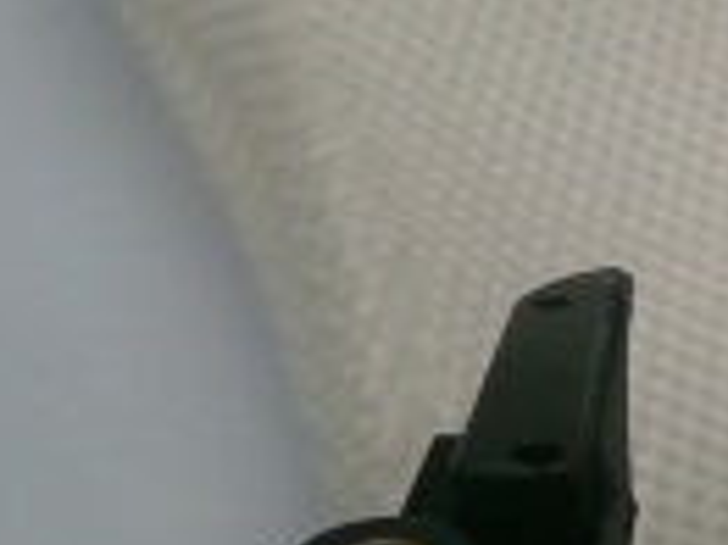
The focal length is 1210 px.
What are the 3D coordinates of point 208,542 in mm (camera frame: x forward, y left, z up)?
(163, 19, -35)

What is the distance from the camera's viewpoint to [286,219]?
188mm

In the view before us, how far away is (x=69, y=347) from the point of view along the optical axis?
0.609 ft

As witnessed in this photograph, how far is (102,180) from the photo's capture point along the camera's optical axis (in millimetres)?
204

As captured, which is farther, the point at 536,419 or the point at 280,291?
the point at 280,291

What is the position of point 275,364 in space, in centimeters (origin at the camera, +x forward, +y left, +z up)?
(17.9, 1.1, -1.3)

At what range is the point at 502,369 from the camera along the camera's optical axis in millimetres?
89

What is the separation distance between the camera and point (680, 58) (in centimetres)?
19.4

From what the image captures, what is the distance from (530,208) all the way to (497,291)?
16 millimetres

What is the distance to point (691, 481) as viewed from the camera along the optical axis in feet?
0.51

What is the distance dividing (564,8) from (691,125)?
3.0 cm

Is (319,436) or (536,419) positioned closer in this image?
(536,419)

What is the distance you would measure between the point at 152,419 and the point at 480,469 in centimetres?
10.6

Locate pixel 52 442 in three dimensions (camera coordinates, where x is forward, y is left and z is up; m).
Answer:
(0.176, 0.040, -0.023)

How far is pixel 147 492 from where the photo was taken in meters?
0.17

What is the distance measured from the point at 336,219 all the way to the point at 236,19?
0.132 ft

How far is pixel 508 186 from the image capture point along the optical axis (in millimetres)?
186

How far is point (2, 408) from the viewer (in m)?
0.18

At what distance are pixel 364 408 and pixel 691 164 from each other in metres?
0.06

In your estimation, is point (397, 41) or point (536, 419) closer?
point (536, 419)

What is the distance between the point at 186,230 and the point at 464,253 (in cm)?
4.3
